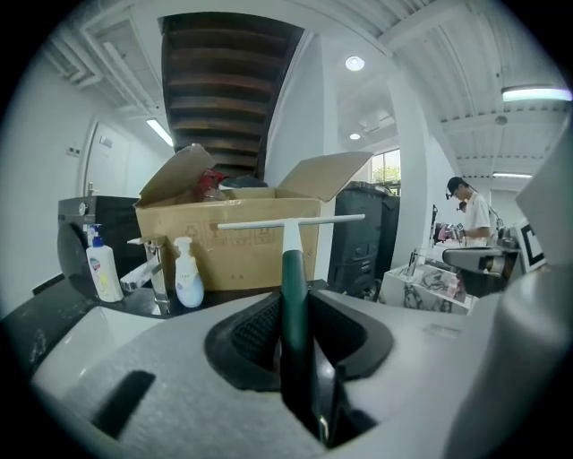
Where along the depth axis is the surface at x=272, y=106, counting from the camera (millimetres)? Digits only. 1226
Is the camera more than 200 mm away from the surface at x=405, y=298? Yep.
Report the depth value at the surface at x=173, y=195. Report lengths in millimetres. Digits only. 475
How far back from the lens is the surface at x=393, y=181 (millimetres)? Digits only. 3881
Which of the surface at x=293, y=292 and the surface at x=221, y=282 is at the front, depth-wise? surface at x=293, y=292
